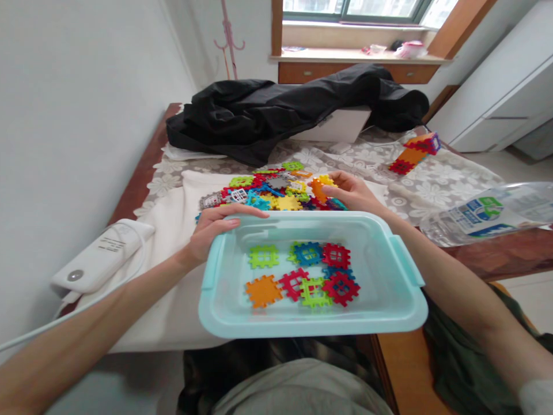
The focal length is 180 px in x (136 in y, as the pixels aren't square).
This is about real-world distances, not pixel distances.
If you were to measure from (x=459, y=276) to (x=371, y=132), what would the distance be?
2.092 ft

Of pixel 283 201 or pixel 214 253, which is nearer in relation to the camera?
pixel 214 253

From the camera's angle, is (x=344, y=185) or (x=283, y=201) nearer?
(x=344, y=185)

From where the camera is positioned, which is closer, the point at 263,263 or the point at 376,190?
the point at 263,263

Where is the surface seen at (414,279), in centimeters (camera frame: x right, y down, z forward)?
(16.0, 11.0, 20.7)

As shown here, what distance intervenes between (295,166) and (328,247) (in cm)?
30.2

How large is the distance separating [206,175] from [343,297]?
42.4 cm

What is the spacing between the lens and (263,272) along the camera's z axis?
0.32 m

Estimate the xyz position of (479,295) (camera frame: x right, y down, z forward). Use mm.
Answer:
(280, 161, 245)

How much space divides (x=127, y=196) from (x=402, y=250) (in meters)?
0.56

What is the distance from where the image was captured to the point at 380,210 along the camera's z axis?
302 millimetres

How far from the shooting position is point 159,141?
58.5cm

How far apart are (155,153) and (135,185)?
0.518 feet

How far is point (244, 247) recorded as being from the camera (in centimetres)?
34.3

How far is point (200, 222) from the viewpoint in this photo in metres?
0.26

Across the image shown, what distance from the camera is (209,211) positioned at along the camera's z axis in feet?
0.85

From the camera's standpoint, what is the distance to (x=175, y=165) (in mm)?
505

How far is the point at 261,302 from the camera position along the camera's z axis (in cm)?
29.0

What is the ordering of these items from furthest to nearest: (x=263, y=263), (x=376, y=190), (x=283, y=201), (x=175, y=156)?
(x=175, y=156), (x=376, y=190), (x=283, y=201), (x=263, y=263)

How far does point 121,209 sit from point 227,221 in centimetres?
33.2

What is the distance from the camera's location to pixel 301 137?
0.61m

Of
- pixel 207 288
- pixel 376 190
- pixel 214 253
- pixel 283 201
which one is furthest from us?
pixel 376 190

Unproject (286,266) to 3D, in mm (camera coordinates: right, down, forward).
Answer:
(19, 139, 328)
